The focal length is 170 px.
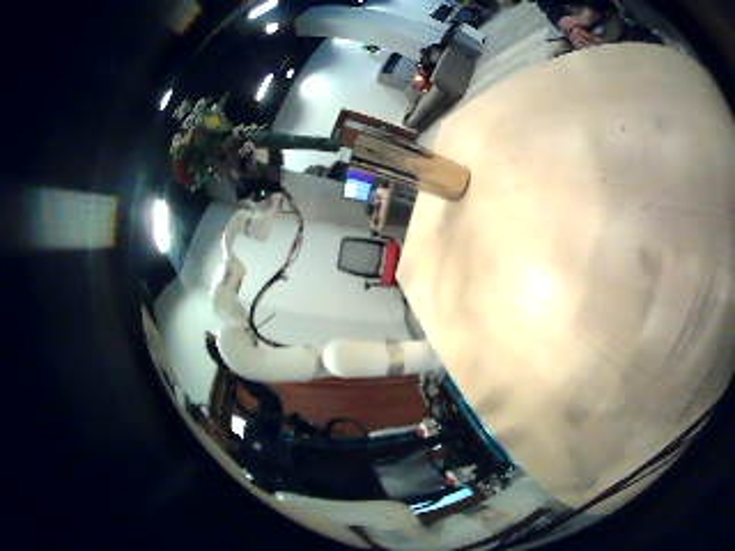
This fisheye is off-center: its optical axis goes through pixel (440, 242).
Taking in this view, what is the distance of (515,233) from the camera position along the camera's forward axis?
27.5 centimetres

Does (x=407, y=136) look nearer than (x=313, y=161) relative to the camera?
No

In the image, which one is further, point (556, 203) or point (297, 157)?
point (297, 157)

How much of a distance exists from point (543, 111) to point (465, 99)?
2.693m

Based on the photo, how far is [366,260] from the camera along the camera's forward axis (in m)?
1.952

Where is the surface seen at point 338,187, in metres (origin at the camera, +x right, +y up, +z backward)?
(-1.435, 0.776, -2.121)

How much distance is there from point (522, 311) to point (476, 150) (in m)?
0.395

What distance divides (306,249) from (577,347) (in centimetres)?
267.7

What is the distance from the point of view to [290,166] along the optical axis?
2883mm

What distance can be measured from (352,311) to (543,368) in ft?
7.310

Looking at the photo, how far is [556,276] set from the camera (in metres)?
0.201

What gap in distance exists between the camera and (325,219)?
2158mm

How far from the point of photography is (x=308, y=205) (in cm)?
199.1

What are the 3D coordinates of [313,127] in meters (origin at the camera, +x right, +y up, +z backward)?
(-2.888, 2.602, -2.819)

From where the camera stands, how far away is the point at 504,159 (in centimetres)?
32.7

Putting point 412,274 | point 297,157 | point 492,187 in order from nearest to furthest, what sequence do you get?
point 492,187 → point 412,274 → point 297,157

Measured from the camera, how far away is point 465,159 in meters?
0.460

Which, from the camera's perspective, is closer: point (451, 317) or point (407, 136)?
point (451, 317)

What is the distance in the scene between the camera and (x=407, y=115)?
3260 millimetres

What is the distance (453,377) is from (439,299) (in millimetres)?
192

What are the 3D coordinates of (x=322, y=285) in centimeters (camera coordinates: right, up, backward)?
(-148.7, -54.1, -185.4)

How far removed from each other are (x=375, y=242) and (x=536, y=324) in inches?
79.92

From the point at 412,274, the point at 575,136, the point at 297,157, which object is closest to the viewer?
the point at 575,136
